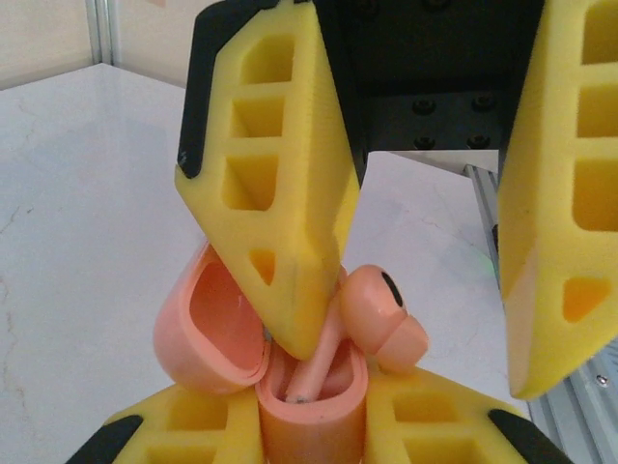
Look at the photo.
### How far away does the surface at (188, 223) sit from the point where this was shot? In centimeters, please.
Approximately 39.5 centimeters.

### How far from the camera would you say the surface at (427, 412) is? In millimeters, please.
Approximately 70 millimeters.

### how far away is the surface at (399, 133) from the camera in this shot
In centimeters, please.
Approximately 11.6 centimeters.

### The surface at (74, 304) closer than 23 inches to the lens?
Yes.

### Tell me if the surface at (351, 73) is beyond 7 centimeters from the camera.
Yes.

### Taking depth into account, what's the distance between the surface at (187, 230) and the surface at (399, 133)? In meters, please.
Approximately 0.311 meters.

